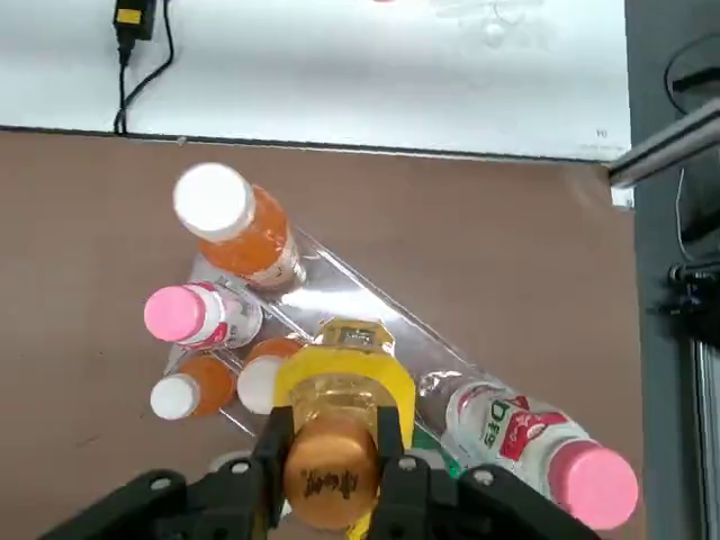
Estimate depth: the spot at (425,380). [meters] ~0.429m.
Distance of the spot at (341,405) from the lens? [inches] ~5.9in.
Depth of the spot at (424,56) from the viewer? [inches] ~26.5in.
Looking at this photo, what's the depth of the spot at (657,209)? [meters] ~1.464m.
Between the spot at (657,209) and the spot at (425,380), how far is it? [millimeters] ~1434mm.
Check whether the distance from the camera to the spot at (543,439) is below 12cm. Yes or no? No.
